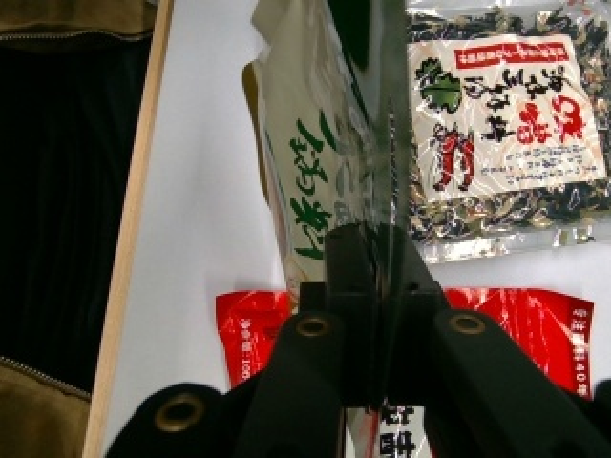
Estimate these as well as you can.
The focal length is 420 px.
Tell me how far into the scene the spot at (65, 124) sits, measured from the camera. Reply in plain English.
The depth of the spot at (65, 124) is 31.2 centimeters.
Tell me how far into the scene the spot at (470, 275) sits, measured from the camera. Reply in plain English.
The depth of the spot at (470, 275) is 24.9 centimeters.
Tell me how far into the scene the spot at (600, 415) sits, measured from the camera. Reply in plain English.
The depth of the spot at (600, 415) is 5.3 centimeters.
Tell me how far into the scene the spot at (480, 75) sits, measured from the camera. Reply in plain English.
The depth of the spot at (480, 75) is 25.4 centimeters.
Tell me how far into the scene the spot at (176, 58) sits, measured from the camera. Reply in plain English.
The depth of the spot at (176, 58) is 26.6 centimeters.
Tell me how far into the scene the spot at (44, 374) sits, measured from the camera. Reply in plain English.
The depth of the spot at (44, 374) is 28.1 centimeters.
